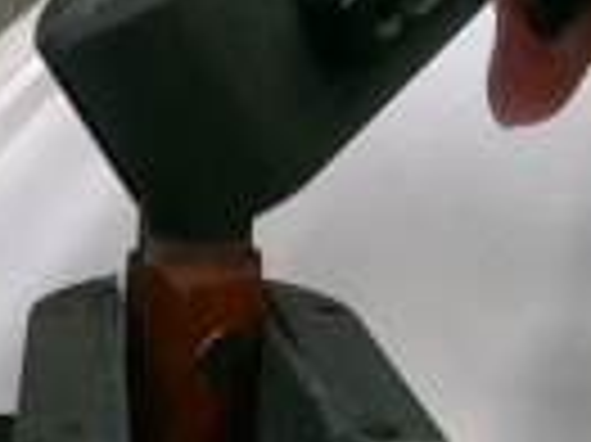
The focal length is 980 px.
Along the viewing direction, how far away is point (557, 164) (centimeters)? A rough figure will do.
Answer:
Roughly 29 centimeters
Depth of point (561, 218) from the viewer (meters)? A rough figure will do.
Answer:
Roughly 0.27 meters
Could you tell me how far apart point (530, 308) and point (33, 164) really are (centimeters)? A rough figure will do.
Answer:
Roughly 13 centimeters
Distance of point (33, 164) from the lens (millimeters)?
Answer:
Roughly 261 millimeters
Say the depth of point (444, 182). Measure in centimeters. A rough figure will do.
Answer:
Roughly 27 centimeters
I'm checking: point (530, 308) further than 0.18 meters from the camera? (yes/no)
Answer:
Yes
